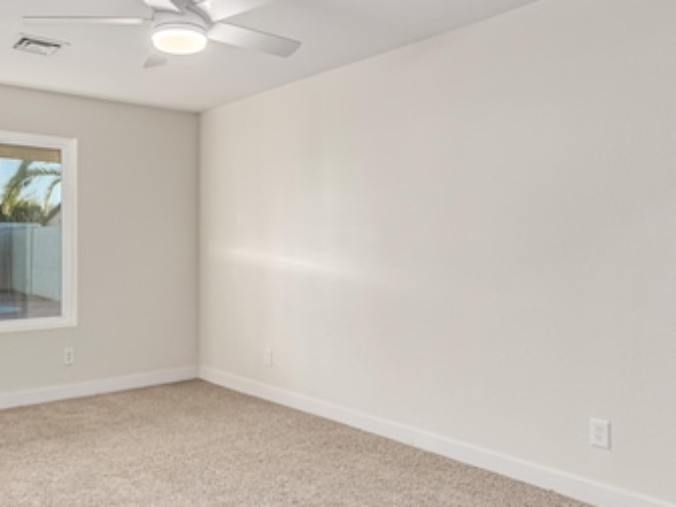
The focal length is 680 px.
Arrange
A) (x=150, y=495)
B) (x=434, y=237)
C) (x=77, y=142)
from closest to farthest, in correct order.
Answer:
1. (x=150, y=495)
2. (x=434, y=237)
3. (x=77, y=142)

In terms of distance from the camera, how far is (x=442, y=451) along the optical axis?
3.96 m

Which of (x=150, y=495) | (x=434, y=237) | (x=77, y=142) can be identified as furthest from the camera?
(x=77, y=142)

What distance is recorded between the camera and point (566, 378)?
3.46 meters

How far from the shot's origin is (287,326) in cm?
497

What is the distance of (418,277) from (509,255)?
0.59m

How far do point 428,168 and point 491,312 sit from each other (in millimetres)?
890

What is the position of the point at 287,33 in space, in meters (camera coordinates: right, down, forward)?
(-0.29, -1.23, 3.76)

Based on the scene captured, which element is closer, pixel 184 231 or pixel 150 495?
pixel 150 495

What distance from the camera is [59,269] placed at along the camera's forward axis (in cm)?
507

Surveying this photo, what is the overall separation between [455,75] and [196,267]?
9.52 feet

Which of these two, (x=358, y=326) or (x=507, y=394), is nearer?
(x=507, y=394)

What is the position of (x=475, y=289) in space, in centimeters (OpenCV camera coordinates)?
(72, 19, 382)

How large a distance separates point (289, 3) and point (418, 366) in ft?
7.11

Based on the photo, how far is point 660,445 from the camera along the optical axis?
3.15 m

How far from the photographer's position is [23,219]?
4.88 meters

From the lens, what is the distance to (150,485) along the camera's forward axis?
3.29 m

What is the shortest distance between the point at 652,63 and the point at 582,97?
328 millimetres

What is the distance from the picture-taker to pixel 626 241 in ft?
10.7

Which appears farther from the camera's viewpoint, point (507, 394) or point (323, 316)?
point (323, 316)

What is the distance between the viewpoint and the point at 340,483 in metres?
3.46

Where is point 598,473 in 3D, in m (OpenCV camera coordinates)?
(1.17, 1.01, 3.36)

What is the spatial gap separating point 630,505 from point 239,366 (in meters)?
3.01
